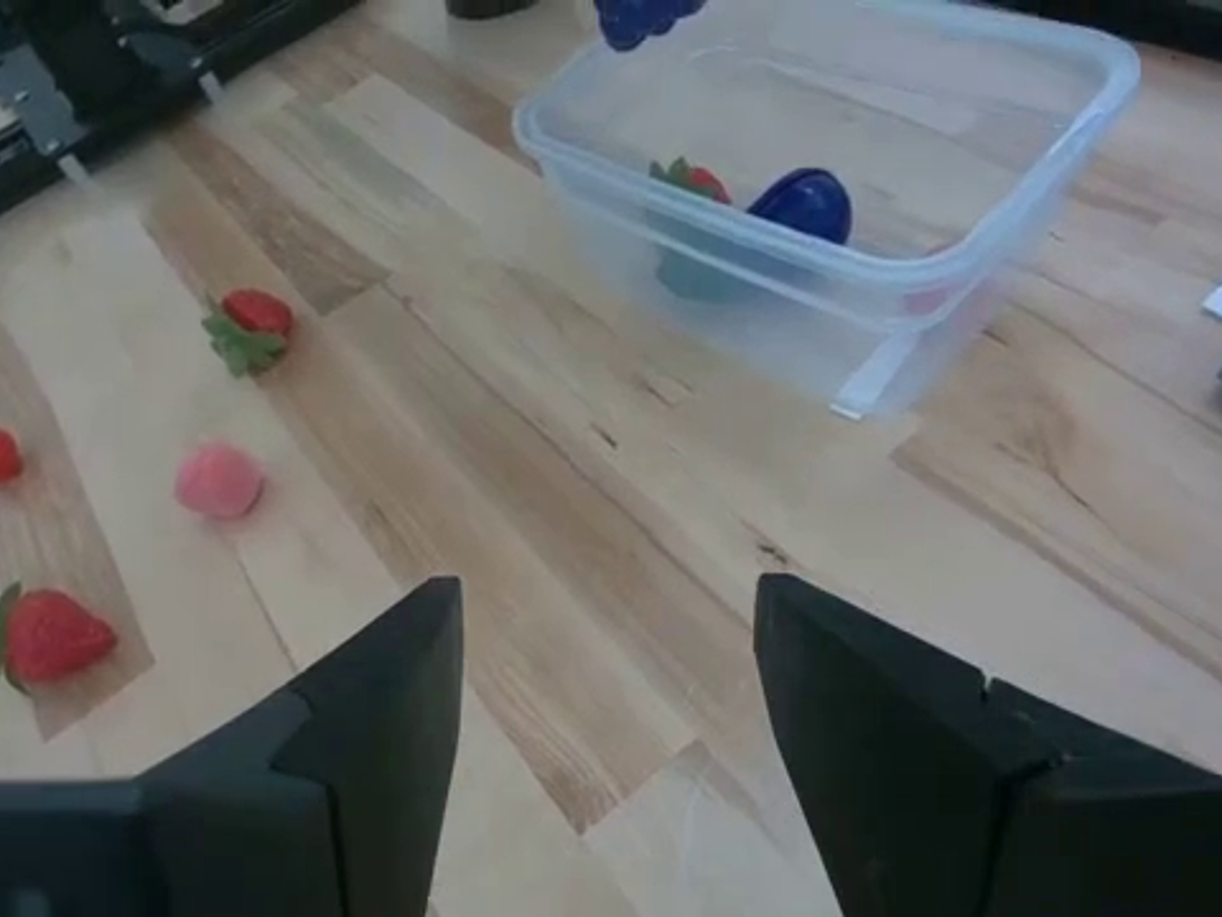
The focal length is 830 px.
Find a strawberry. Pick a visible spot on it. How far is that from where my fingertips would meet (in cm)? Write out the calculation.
Where the fingertips would meet: pixel (613, 604), depth ≈ 10.9 cm
Strawberry: pixel (39, 638), depth ≈ 29.3 cm
Ahead = object depth − fingertip depth = 29.3 − 10.9 = 18.4 cm
Right of the fingertips ≈ -18.7 cm
Down from the fingertips ≈ 4.4 cm
Total distance = √(ahead² + right² + down²) = √(18.4² + (-18.7)² + 4.4²) = 26.6 cm
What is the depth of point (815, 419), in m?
0.29
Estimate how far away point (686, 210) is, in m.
0.25
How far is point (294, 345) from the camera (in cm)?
39.2
